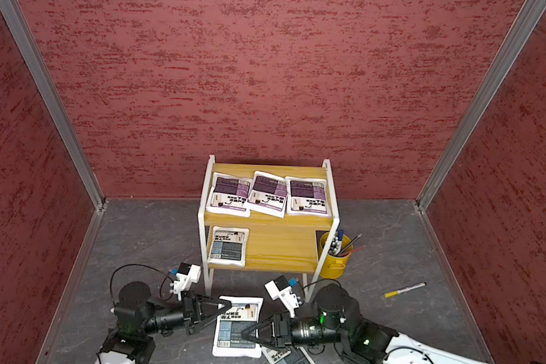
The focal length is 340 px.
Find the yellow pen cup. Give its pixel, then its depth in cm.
(339, 246), 98.7 cm
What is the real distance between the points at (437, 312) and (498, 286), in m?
0.164
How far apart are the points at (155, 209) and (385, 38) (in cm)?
86.4
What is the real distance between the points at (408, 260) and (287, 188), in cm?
55.2
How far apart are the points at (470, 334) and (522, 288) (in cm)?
19.5
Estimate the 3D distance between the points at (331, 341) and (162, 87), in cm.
77.9
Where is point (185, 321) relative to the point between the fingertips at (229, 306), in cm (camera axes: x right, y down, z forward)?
-8.0, 1.2, -7.3
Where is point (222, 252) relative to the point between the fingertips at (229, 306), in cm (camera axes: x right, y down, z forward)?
-2.6, -10.6, 14.9
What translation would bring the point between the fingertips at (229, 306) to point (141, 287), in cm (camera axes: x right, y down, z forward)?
-16.1, -5.5, -9.0
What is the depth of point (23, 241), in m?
0.860
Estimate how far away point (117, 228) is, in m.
1.160
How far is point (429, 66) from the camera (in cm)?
89.9
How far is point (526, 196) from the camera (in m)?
0.819
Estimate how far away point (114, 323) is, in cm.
93.8
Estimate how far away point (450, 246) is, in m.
1.130
